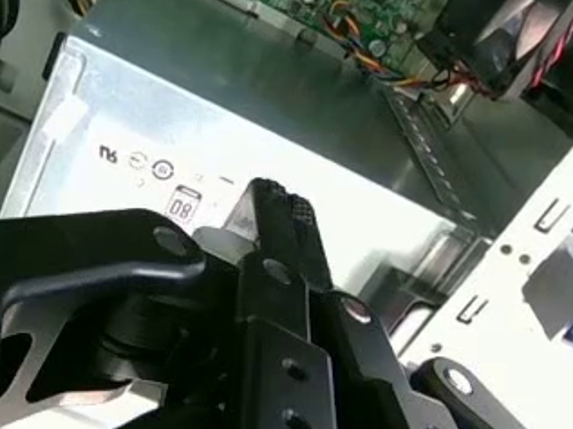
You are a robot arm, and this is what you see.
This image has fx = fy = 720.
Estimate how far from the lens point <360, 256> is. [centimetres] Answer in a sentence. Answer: In this image, the depth of point <360, 256> is roughly 23.6 centimetres.
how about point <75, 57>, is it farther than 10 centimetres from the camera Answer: Yes
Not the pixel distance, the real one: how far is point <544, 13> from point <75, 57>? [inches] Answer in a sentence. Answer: The segment joining point <544, 13> and point <75, 57> has a length of 5.4 inches.
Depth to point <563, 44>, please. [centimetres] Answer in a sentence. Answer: Along the camera's viewing axis, point <563, 44> is 20.1 centimetres out.
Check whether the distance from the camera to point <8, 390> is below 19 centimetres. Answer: Yes
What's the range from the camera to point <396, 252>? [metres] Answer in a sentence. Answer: Measured from the camera, point <396, 252> is 0.236 metres away.
